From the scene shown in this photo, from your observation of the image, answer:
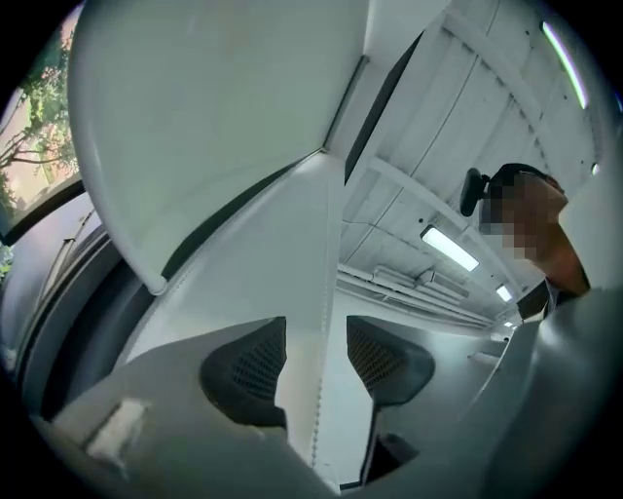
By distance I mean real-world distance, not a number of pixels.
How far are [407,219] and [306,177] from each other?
58.86 inches

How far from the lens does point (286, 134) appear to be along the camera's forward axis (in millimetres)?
311

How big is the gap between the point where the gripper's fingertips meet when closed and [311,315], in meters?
0.087

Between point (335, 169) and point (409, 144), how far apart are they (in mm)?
931

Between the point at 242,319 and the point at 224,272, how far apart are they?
0.234 feet

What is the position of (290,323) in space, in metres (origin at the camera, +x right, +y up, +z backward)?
(-0.027, -0.094, -0.173)

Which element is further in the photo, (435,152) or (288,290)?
(435,152)

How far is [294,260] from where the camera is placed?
0.795ft

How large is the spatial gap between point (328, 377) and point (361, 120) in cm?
230.8

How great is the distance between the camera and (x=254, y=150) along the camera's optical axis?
226 mm

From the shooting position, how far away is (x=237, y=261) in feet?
0.673

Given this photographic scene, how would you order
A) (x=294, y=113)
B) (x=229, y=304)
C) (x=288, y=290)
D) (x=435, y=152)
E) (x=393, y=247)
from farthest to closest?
(x=393, y=247), (x=435, y=152), (x=294, y=113), (x=288, y=290), (x=229, y=304)

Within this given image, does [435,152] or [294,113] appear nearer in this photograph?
[294,113]

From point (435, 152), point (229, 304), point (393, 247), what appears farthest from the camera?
point (393, 247)

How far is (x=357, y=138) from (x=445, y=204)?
1.075 meters

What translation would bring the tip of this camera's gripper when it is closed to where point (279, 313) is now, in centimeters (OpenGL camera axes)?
(-4.9, -3.0, -6.7)

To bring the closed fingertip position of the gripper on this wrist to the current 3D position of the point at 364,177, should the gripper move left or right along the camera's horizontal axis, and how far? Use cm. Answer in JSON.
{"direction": "right", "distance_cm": 50.8}

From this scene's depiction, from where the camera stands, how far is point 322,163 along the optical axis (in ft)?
2.460

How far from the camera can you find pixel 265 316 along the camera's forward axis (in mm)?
169

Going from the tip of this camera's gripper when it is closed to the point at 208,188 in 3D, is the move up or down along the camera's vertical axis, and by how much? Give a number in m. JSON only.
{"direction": "up", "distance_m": 0.133}

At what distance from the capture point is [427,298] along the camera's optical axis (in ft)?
6.133

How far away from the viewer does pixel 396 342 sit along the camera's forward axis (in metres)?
0.056

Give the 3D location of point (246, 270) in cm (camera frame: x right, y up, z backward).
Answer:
(-9.5, -3.2, -20.2)

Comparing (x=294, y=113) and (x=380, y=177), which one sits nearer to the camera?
(x=294, y=113)

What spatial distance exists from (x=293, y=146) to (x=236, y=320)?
18.69 inches

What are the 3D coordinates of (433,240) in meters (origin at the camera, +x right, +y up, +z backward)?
(1.249, 0.082, -1.263)

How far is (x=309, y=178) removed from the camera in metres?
0.515
